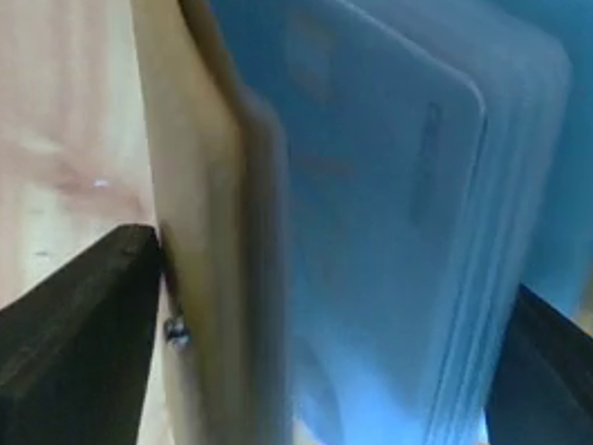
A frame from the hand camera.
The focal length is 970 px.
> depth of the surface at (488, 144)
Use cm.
Roughly 10.2 centimetres.
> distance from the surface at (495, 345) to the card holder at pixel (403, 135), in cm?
About 3.3 centimetres, straight-line.
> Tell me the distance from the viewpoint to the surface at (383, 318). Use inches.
Somewhere near 5.0 inches.
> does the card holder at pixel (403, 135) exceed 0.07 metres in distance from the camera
yes
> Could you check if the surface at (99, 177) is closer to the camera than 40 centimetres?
yes
